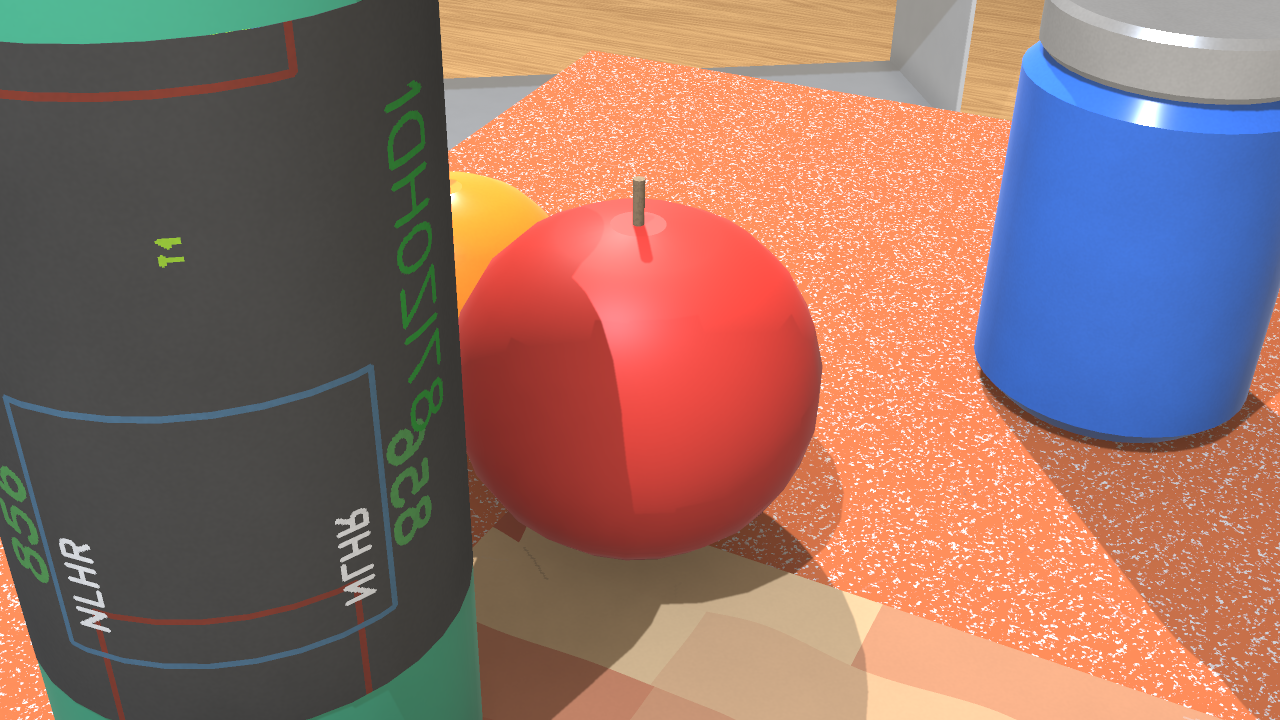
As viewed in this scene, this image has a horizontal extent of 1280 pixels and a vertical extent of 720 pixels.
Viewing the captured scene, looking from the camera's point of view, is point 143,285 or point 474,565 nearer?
point 143,285

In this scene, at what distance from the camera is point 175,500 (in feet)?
0.617

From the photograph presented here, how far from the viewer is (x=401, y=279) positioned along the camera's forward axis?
0.631ft

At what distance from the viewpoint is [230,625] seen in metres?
0.201

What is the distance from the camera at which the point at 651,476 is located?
269mm

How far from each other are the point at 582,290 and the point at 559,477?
1.47 inches

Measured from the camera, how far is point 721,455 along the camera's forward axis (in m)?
0.271

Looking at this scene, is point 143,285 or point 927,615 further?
point 927,615

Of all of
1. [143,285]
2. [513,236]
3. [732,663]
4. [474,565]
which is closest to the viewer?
[143,285]

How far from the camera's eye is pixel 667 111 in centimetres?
54.3

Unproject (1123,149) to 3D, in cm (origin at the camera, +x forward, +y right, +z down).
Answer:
(31.2, 11.0, -4.8)

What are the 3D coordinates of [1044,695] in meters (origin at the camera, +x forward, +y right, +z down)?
(0.277, 0.082, 0.068)

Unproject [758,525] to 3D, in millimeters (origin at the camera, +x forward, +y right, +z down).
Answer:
(324, 28, 39)

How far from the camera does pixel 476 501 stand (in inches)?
12.99

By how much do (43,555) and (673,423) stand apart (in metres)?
0.115

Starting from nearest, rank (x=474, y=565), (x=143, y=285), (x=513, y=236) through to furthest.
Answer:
(x=143, y=285)
(x=474, y=565)
(x=513, y=236)

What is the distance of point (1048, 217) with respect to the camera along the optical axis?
333 mm

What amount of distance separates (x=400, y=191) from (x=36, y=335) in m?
0.050

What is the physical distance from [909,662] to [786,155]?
264mm

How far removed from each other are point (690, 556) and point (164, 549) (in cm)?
14.3

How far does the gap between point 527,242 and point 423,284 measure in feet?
0.302

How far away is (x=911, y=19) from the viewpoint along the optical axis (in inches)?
71.92

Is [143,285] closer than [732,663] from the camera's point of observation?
Yes
